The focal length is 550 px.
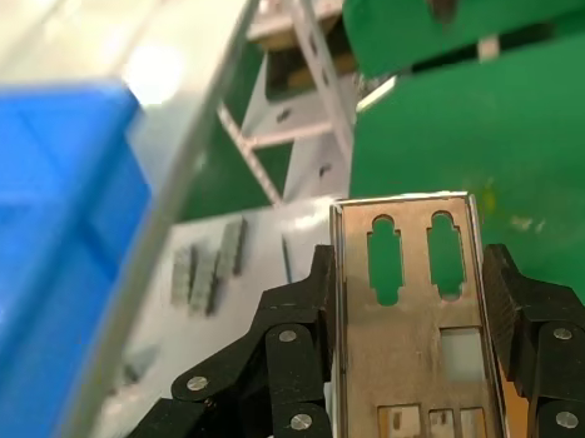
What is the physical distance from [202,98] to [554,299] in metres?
0.32

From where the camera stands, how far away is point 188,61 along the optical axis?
43.9 centimetres

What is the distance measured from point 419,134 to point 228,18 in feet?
1.06

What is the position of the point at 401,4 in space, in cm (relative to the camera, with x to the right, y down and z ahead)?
(25.0, -48.7, 123.9)

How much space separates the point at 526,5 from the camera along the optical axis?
46.58 inches

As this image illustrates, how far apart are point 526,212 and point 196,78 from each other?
0.36 meters

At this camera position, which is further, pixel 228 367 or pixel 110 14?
pixel 110 14

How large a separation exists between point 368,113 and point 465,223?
64.0 centimetres

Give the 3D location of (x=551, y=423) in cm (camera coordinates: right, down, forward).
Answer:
(4.5, 3.5, 8.7)

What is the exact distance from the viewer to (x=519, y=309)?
0.12 metres

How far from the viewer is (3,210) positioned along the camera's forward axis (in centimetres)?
36.8

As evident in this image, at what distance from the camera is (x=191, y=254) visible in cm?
90.1

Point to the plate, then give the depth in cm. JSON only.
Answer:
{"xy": [417, 357], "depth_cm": 14.6}

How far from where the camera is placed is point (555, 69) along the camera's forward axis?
2.283 feet

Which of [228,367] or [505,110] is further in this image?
[505,110]

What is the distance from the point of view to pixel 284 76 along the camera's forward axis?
6.159ft

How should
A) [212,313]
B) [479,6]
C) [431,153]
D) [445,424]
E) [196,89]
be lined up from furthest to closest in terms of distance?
[479,6], [212,313], [431,153], [196,89], [445,424]

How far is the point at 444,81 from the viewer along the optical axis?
773 millimetres
